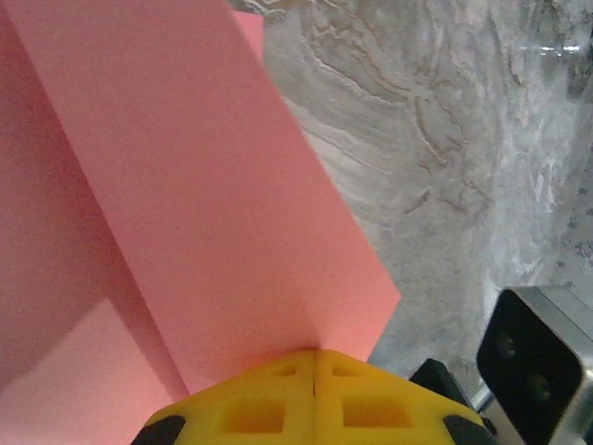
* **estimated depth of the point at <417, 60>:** 6 in.
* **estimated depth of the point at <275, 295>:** 3 in.
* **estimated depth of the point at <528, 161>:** 12 in.
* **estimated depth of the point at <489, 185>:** 10 in.
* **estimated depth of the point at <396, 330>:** 9 in.
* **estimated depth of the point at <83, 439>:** 4 in.
